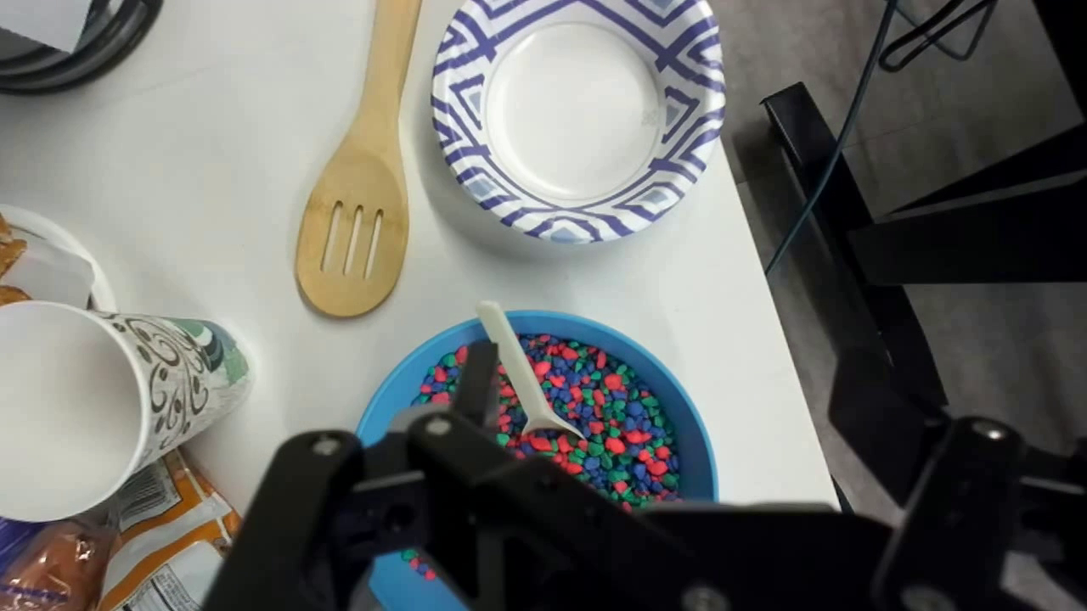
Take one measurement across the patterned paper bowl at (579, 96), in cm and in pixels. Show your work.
Physical span ≈ 14.7 cm
Edges: (433, 122), (721, 122)
Span in pixels = 721 - 433 = 288 px
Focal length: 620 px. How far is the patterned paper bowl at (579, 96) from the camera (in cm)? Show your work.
Distance from the camera = focal length × physical span / span in pixels = 620 × 14.7 / 288 = 31.6 cm
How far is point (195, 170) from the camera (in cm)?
35.8
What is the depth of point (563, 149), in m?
0.351
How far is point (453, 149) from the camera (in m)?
0.320
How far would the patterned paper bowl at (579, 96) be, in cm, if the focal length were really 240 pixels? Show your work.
Distance from the camera = focal length × physical span / span in pixels = 240 × 14.7 / 288 = 12.2 cm
